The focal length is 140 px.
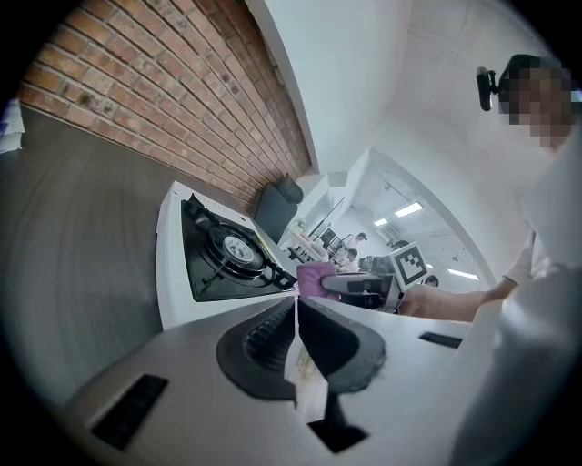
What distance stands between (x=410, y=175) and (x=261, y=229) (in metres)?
1.70

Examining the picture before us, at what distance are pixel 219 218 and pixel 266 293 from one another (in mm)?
196

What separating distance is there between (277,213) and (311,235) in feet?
4.60

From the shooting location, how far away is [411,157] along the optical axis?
1214mm

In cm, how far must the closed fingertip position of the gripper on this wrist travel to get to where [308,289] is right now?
14.5

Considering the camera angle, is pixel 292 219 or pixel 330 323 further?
pixel 292 219

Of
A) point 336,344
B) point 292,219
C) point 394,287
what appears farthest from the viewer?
point 292,219

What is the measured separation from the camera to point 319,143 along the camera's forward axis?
97.6cm

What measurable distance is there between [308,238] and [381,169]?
2553 mm

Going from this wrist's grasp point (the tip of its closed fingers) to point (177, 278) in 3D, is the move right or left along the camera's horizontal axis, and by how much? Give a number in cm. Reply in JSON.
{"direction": "left", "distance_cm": 12.8}

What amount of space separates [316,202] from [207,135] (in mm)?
1493

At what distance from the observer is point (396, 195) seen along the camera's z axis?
3040 millimetres

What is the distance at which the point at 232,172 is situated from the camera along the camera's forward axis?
0.76 metres

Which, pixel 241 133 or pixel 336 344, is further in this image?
pixel 241 133

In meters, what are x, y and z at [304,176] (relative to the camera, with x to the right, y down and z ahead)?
(0.111, -0.581, 1.433)

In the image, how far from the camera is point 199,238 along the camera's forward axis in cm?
19.0

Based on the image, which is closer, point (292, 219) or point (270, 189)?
point (270, 189)

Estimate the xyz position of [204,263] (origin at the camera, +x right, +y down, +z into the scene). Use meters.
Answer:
(-0.118, 0.044, 0.160)

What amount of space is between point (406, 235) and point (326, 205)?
3908mm

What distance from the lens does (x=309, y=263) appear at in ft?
0.85

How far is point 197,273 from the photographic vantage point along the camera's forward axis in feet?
0.46

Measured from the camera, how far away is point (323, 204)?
215.6 centimetres

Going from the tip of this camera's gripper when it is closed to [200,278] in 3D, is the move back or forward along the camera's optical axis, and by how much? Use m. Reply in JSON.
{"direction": "forward", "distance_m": 0.028}

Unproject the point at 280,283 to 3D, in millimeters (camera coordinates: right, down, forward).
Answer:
(-27, 110, 270)

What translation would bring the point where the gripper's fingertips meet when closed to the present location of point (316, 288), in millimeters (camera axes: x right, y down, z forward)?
(34, 54, 130)

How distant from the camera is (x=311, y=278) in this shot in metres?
0.25

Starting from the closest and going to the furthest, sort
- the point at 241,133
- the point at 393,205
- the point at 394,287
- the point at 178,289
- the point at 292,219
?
the point at 178,289
the point at 394,287
the point at 241,133
the point at 292,219
the point at 393,205
